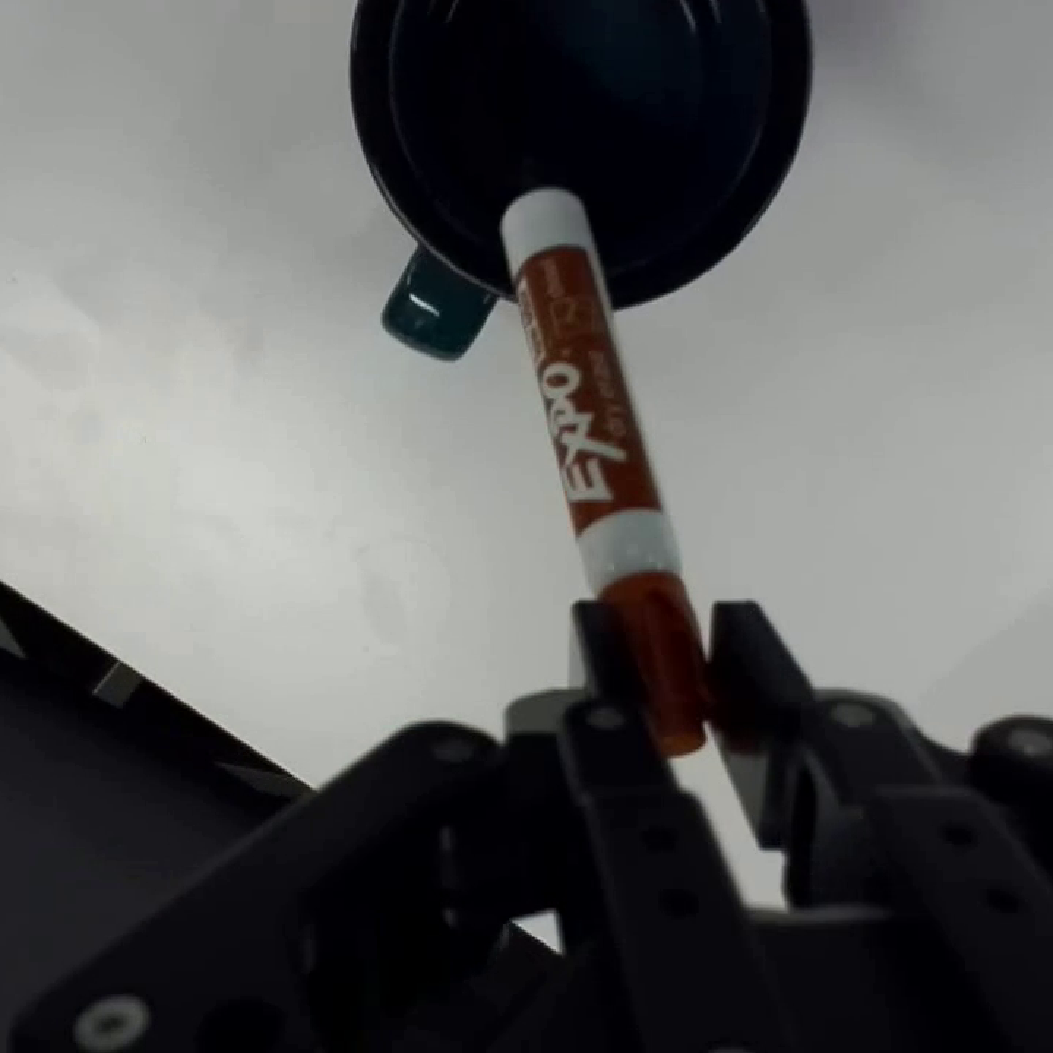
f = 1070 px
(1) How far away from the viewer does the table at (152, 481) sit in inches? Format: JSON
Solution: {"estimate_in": 15.2}
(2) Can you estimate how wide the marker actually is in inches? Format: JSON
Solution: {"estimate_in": 0.6}
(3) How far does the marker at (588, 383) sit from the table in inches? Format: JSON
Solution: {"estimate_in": 9.4}
